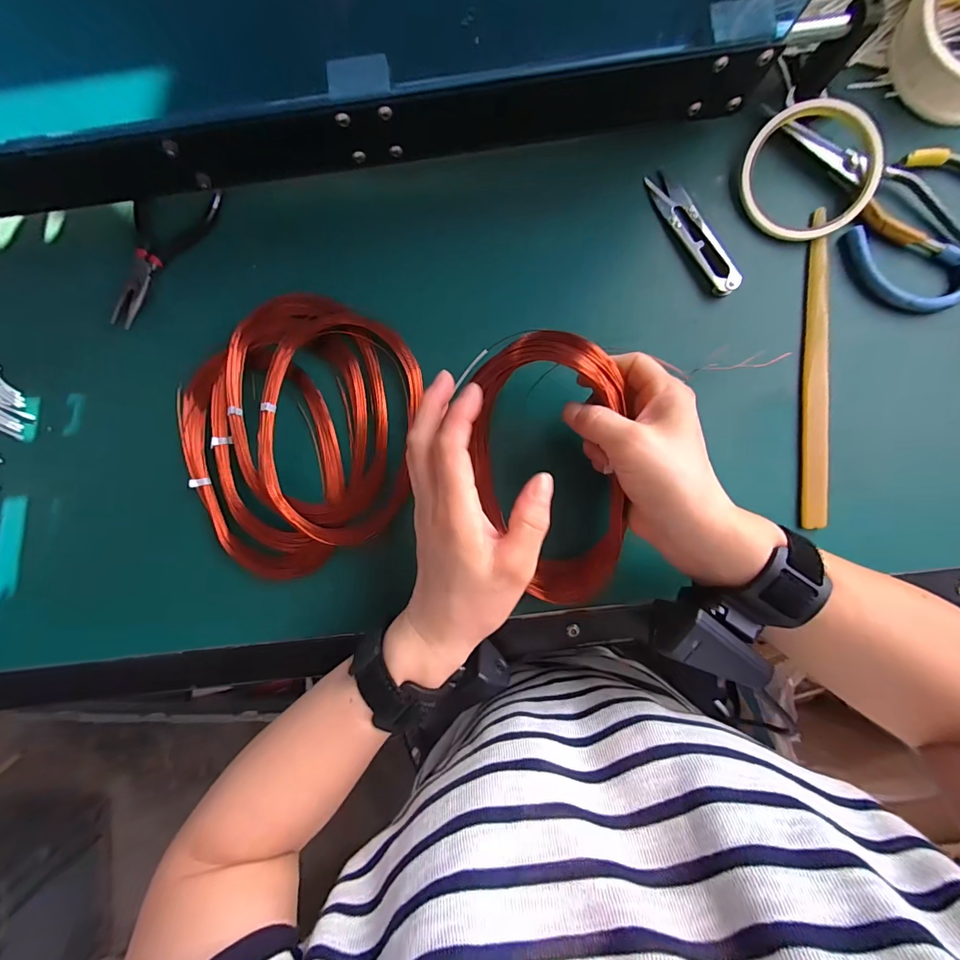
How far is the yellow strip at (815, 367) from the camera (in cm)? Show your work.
Opposite edges: (817, 239), (813, 529)
Actual size ≈ 20.8 cm
Apparent size = √((817 - 813)² + (529 - 239)²) = 290 px
Focal length ≈ 410 px
Distance from the camera = focal length · actual size / apparent size = 410 · 20.8 / 290 = 29.4 cm
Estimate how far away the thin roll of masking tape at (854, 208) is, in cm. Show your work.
Opposite edges: (739, 170), (883, 170)
Actual size ≈ 10.1 cm
Apparent size = 883 - 739 = 144 px
Distance from the camera = focal length · actual size / apparent size = 410 · 10.1 / 144 = 28.8 cm
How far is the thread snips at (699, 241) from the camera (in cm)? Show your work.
Opposite edges: (653, 175), (733, 292)
Actual size ≈ 10.4 cm
Apparent size = √((733 - 653)² + (292 - 175)²) = 142 px
Distance from the camera = focal length · actual size / apparent size = 410 · 10.4 / 142 = 30.0 cm
